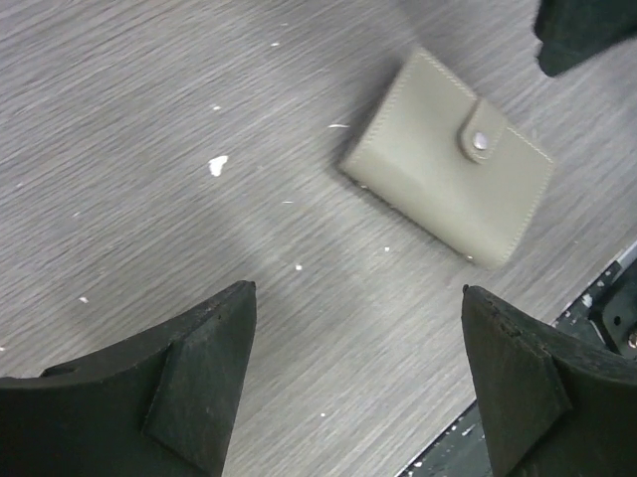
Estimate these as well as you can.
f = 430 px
Input: How much jaw opening does the wallet at pixel [443, 158] require? Answer in millimeters. Just the number.
Output: 73
